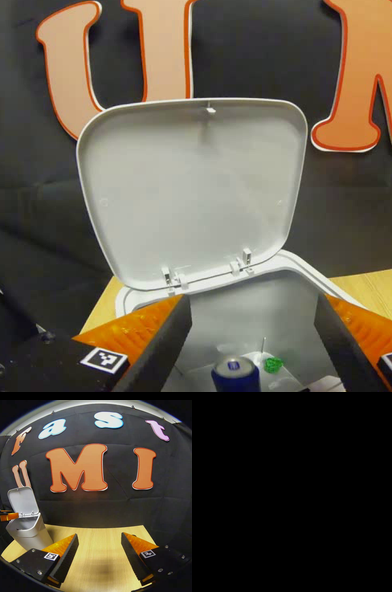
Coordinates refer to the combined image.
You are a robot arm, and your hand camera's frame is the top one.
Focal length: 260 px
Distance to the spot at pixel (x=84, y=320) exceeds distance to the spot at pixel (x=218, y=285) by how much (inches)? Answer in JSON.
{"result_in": 17.2}
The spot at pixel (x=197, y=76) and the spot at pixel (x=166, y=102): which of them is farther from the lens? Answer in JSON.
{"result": "spot at pixel (x=197, y=76)"}
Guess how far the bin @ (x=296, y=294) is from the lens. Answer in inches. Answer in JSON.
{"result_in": 11.6}
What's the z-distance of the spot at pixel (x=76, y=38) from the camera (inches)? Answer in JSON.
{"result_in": 12.5}
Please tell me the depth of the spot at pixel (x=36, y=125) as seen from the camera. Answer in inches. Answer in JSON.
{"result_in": 15.9}
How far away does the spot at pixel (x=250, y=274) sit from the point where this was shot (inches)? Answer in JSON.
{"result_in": 11.2}
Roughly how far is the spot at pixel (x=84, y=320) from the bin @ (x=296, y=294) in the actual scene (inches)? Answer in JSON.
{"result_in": 29.0}
